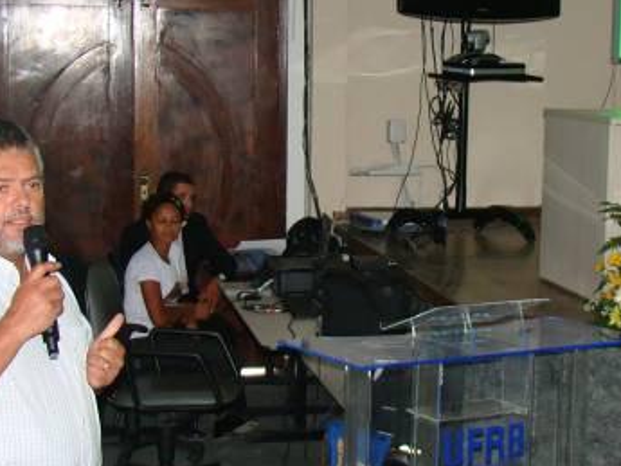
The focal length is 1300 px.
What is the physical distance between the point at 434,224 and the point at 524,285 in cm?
142

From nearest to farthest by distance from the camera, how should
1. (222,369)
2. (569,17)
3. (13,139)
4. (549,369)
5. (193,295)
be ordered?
(13,139) → (549,369) → (222,369) → (193,295) → (569,17)

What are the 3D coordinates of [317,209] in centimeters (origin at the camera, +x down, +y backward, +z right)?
(-14, -779, 4)

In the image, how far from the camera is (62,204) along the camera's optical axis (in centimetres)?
784

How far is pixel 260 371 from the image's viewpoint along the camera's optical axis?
23.9 ft

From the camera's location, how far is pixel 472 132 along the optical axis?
26.7 feet

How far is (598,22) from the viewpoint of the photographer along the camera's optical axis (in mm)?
8166

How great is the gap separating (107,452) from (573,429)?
3159 millimetres

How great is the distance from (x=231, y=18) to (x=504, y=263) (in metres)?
2.51

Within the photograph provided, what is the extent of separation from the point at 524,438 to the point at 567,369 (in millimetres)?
243

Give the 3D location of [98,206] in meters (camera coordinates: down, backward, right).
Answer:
(-0.16, -7.87, -1.26)

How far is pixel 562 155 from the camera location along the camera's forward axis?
5165mm

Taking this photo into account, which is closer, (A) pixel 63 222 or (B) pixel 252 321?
(B) pixel 252 321

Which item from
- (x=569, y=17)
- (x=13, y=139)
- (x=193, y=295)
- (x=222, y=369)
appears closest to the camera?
(x=13, y=139)

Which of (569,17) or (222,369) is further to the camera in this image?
(569,17)

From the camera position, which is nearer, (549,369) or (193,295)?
(549,369)

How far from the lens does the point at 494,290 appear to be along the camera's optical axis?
544cm

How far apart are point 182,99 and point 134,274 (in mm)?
2135

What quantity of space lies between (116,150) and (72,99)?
39cm

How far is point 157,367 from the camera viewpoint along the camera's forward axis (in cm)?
549

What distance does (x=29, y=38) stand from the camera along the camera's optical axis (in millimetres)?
7677

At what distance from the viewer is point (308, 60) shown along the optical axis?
785 cm

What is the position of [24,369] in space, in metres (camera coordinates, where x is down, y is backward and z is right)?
(0.25, -2.43, -0.52)
